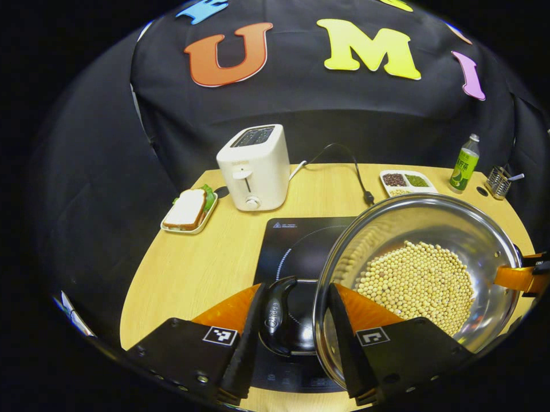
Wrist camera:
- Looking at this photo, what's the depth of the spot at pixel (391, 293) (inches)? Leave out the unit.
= 5.7
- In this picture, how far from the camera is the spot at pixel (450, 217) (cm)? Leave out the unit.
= 15.2
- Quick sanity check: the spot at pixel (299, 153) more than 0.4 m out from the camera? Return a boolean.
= True
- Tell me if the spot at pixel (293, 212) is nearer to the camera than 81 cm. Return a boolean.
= True
